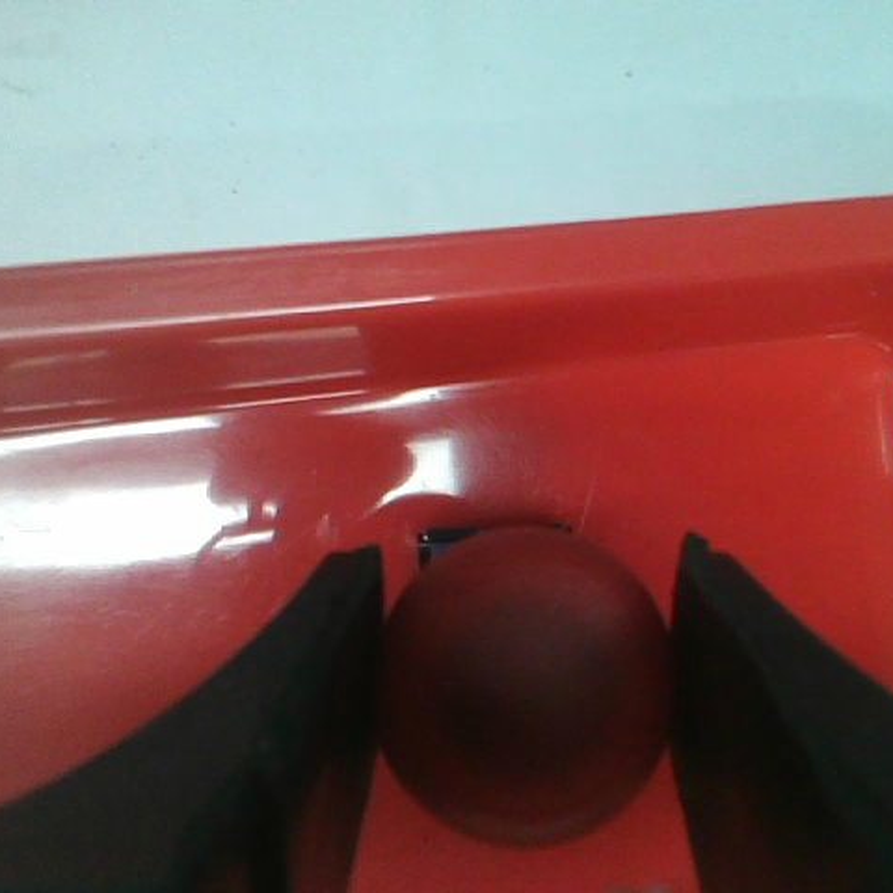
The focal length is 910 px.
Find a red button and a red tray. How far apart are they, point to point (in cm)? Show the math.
Red button: pixel (525, 685), depth ≈ 10.7 cm
Red tray: pixel (711, 356), depth ≈ 20.6 cm
Difference across the image ≈ 6.1 cm
Depth difference = 20.6 - 10.7 = 9.9 cm
Straight-line distance = √(difference across the image² + depth difference²) = √(6.1² + 9.9²) = 11.6 cm
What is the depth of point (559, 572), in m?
0.114
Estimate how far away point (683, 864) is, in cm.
19.5
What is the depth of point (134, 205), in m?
0.187
